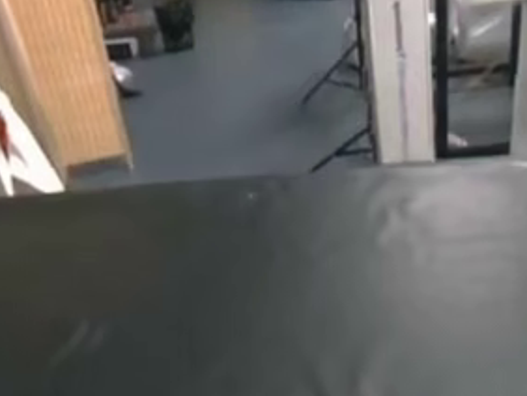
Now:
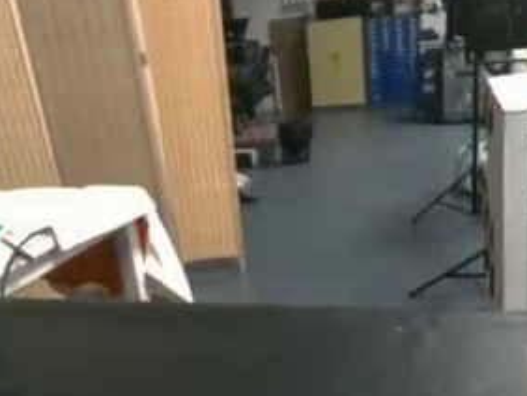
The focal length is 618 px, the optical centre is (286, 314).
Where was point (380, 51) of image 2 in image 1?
out of view
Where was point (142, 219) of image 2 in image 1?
out of view
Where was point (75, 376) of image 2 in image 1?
out of view
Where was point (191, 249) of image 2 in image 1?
[72, 151]
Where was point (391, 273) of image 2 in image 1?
[283, 158]
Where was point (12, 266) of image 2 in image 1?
out of view
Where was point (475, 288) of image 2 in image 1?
[366, 165]
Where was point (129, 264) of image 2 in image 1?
out of view
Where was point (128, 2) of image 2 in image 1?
out of view
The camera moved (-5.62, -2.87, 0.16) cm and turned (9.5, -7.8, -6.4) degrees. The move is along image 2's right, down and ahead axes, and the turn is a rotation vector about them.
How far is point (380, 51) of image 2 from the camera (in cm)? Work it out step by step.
In image 1: out of view, so can't triangulate
Estimated depth ≈ 617.4 cm
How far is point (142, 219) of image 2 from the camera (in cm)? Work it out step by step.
In image 1: out of view, so can't triangulate
Estimated depth ≈ 138.4 cm
